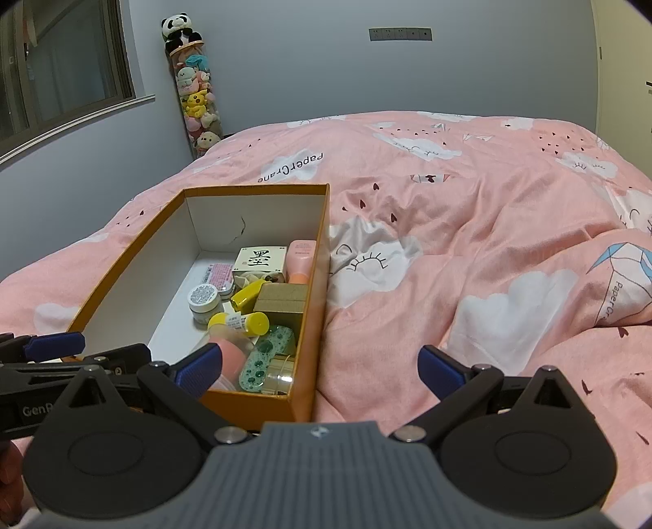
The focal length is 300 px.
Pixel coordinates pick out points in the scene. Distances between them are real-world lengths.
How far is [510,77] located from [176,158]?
8.015 feet

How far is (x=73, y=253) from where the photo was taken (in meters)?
0.360

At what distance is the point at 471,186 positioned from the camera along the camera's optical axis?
1.324 feet

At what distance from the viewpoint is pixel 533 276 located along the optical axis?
0.790 ft

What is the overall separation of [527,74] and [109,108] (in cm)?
270.1

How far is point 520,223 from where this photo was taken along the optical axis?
0.955ft

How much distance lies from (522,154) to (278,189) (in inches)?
28.65

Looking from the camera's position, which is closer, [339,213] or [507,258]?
[507,258]

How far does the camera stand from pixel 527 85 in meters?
1.477

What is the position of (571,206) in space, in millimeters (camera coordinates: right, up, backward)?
(297, 81, -262)

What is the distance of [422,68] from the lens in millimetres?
1605

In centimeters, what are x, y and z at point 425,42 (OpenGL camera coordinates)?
(69.6, 153.3, -148.5)

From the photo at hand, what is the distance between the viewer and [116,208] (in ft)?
4.511

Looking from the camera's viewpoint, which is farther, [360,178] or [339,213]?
[360,178]

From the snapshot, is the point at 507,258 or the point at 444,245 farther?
the point at 444,245

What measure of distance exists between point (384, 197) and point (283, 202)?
0.530ft

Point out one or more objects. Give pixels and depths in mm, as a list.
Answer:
- soft pink bed [448,227]: 390 mm

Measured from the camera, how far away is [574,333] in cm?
17.7
